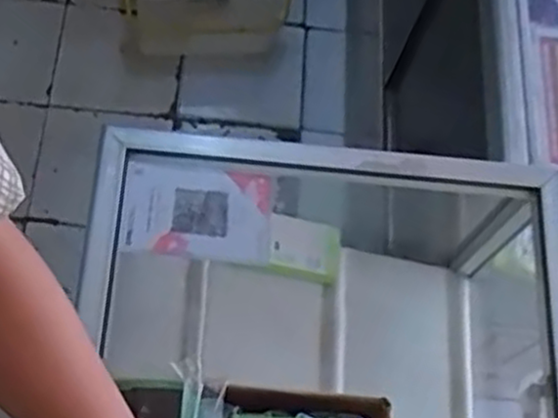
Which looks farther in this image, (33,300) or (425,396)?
(425,396)

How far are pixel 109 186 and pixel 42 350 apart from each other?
0.47m

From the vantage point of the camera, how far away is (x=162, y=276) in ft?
2.91

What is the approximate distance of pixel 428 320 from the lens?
1.03 meters

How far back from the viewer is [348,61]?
1927mm

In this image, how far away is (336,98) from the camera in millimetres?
1865

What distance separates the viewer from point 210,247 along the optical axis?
79.2 centimetres

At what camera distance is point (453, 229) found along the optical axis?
102.8 cm

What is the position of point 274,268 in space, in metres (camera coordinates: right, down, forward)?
(-0.007, 0.075, 0.971)

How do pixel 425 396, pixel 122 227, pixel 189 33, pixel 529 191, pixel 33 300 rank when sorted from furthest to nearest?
pixel 189 33, pixel 425 396, pixel 529 191, pixel 122 227, pixel 33 300

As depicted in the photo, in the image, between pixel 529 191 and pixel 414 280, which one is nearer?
pixel 529 191

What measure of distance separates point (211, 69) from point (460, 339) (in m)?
1.02

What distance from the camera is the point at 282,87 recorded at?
184.3 cm

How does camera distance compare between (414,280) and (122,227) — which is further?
(414,280)

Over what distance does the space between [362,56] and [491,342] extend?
821 mm

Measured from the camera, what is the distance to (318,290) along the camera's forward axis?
3.216 ft

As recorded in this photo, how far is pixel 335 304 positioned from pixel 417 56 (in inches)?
23.98

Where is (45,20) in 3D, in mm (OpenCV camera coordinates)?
(-565, -457, 1854)

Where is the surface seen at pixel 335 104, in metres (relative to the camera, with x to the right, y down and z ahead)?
(0.129, -0.241, 1.858)

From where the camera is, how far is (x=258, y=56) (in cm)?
184.7

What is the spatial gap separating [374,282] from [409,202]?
0.376ft

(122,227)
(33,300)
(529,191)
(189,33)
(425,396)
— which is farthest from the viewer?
(189,33)

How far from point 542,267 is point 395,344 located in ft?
0.80
